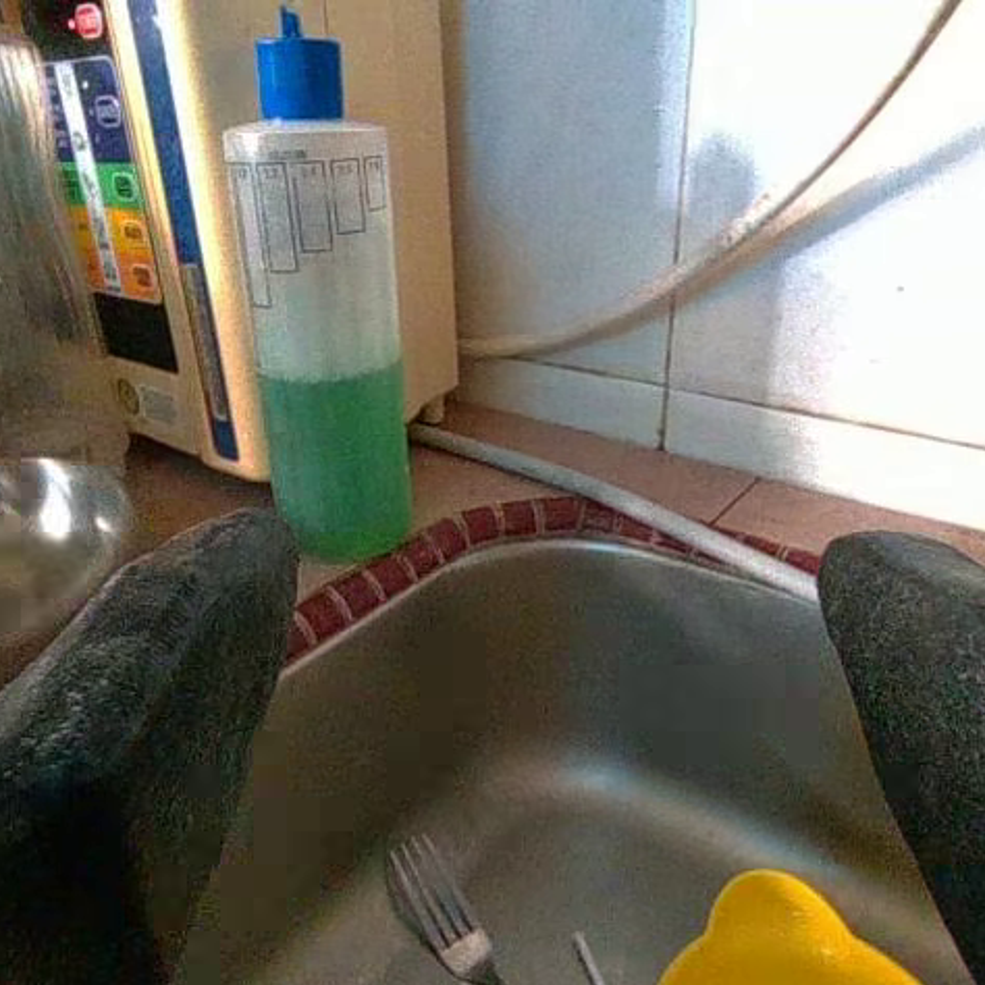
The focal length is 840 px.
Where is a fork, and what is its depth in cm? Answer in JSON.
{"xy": [429, 898], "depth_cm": 36.7}
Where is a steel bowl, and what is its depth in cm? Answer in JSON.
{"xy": [17, 541], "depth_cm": 34.2}
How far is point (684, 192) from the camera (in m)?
0.393
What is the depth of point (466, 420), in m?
0.491
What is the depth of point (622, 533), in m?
0.382
